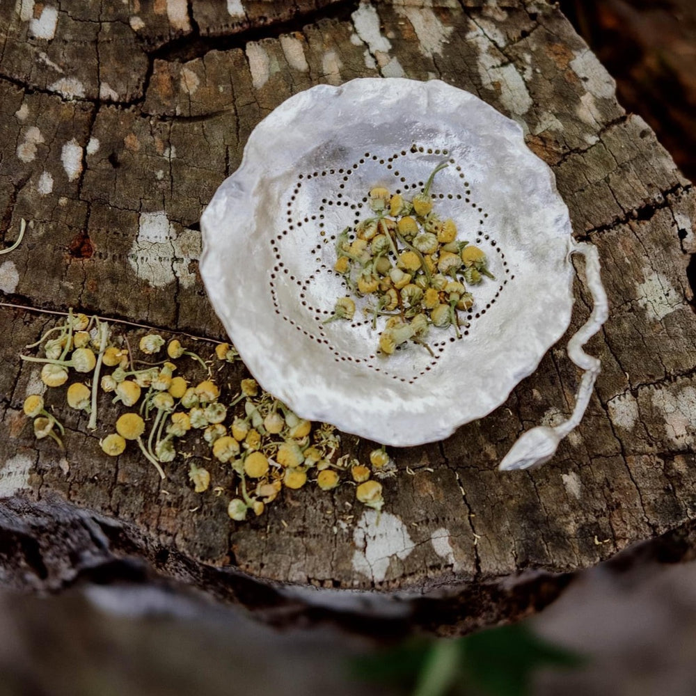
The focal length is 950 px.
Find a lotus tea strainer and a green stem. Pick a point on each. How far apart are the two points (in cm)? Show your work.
Lotus tea strainer: pixel (331, 198), depth ≈ 22.8 cm
Green stem: pixel (97, 372), depth ≈ 20.6 cm
Difference in the image plane ≈ 6.5 cm
Depth difference = 22.8 − 20.6 = 2.2 cm
Total distance = √(difference in the image plane² + depth difference²) = √(6.5² + 2.2²) = 6.9 cm
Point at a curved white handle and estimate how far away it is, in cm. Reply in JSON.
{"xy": [546, 434], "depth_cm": 19.7}
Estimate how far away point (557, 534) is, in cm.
20.3
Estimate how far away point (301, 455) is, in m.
0.204
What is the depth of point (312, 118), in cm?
21.6
